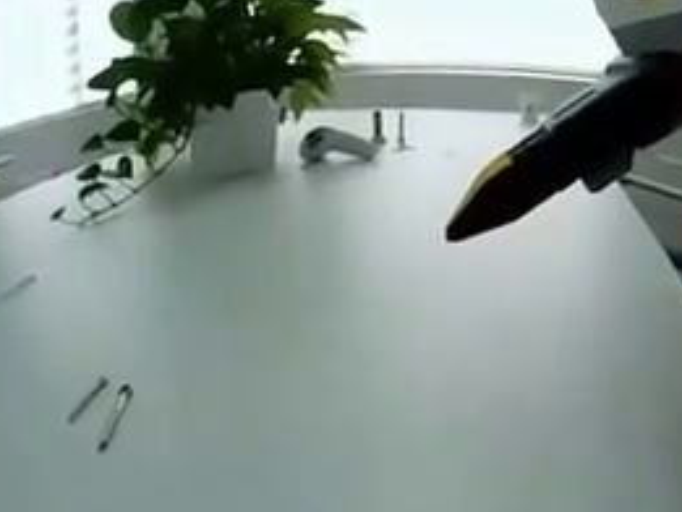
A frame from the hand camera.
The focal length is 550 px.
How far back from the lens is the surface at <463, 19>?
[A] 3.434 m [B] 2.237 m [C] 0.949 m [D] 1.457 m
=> B
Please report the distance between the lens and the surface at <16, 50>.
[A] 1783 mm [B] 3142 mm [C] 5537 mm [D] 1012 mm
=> B
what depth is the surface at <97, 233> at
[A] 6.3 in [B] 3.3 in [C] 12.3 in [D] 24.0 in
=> D
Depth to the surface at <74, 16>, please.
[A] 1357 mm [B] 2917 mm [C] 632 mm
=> B
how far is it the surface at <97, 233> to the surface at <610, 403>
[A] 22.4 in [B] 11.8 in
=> A
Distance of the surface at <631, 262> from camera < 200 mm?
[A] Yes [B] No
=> B
